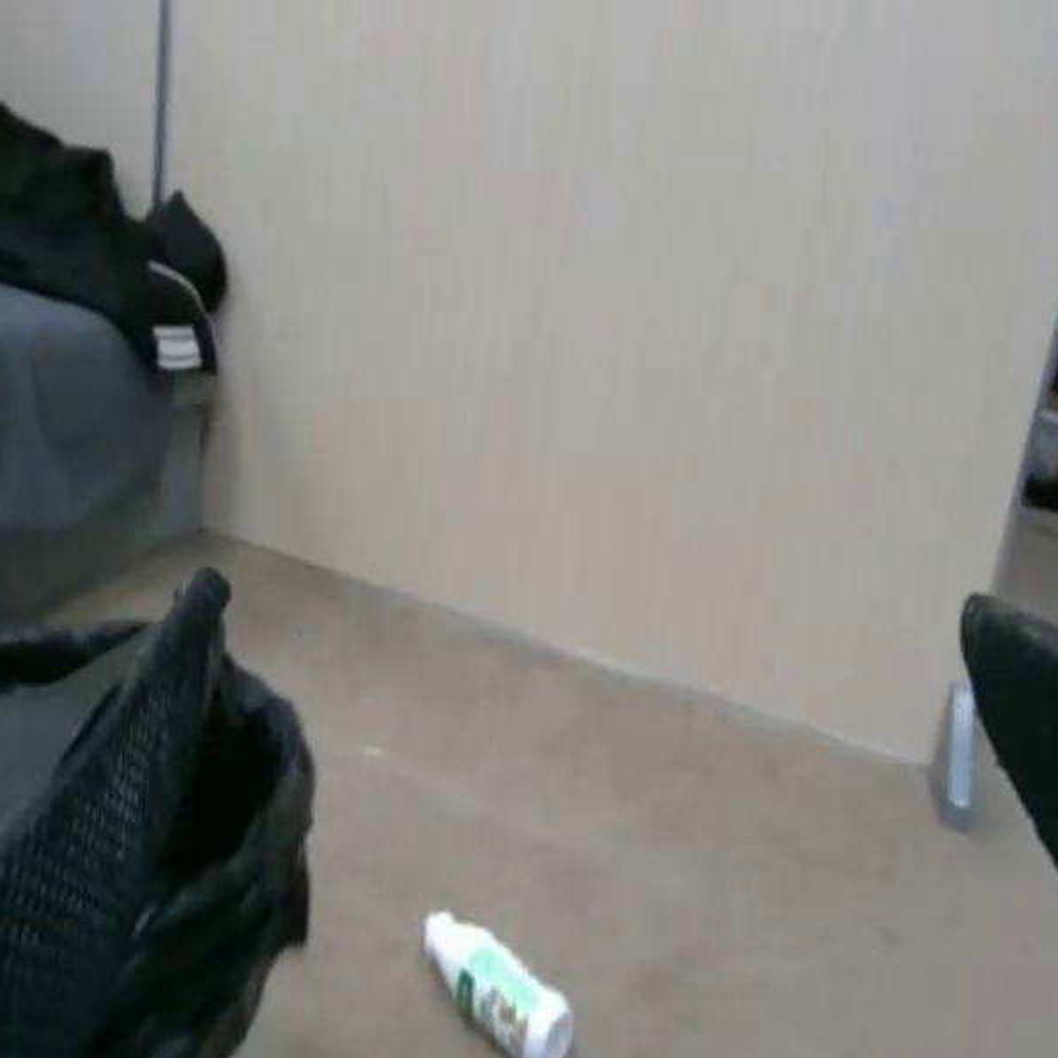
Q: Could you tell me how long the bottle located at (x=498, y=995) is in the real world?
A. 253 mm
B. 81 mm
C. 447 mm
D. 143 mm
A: D.
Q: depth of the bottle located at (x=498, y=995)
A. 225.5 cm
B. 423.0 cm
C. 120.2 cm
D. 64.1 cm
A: D.
